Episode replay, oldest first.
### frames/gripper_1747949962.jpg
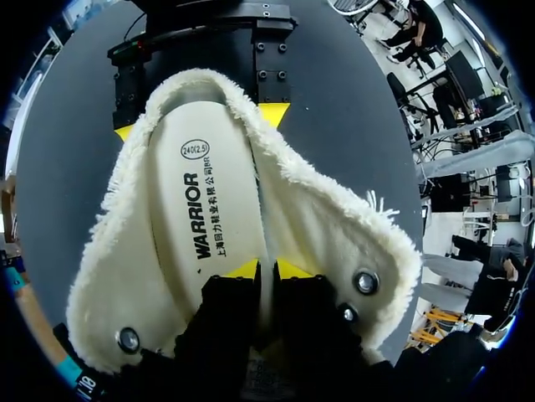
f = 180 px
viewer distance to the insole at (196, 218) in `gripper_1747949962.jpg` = 9.4 cm.
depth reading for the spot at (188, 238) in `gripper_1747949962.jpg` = 9.3 cm.
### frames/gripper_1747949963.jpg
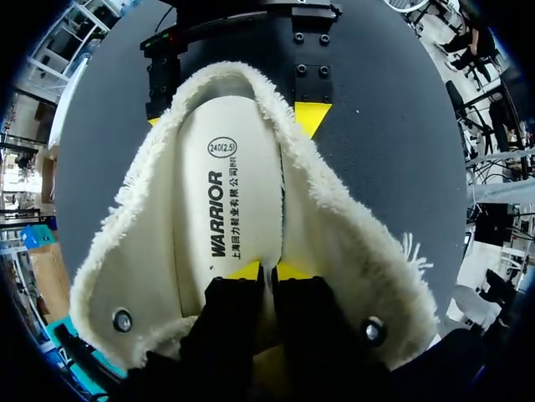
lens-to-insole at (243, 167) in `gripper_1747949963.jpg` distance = 9.1 cm.
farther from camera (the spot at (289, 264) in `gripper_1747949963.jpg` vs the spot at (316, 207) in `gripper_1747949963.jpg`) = The spot at (289, 264) in `gripper_1747949963.jpg`.
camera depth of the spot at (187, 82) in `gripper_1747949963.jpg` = 7.4 cm.
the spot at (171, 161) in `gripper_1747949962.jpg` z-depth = 8.9 cm.
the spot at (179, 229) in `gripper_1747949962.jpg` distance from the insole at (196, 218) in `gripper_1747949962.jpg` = 1.2 cm.
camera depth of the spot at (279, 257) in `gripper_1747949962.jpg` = 10.6 cm.
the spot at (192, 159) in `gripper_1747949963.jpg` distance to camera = 9.1 cm.
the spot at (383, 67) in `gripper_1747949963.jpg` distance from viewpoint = 11.1 cm.
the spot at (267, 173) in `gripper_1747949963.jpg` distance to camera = 9.1 cm.
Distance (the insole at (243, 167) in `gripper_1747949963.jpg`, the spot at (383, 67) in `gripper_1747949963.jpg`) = 17.0 cm.
